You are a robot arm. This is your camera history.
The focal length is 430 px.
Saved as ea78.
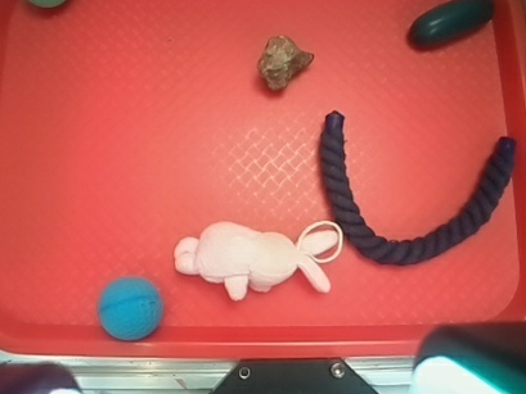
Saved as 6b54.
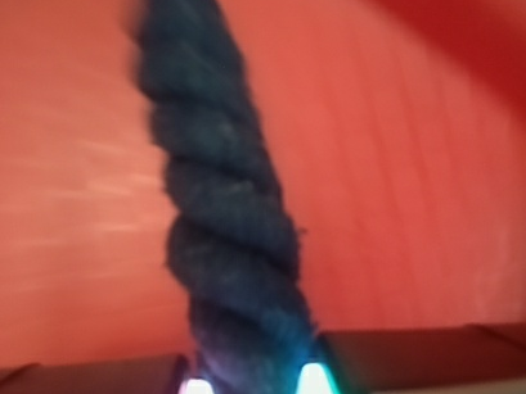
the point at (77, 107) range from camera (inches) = 3.6
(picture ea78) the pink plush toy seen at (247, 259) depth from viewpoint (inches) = 10.3
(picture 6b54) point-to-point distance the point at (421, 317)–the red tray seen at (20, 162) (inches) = 3.8
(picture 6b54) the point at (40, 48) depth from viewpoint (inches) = 3.6
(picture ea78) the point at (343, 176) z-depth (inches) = 11.5
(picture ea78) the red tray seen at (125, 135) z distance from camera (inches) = 11.8
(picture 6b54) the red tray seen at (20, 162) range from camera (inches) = 3.5
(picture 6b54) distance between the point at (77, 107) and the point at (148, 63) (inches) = 0.7
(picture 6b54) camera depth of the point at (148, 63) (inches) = 3.8
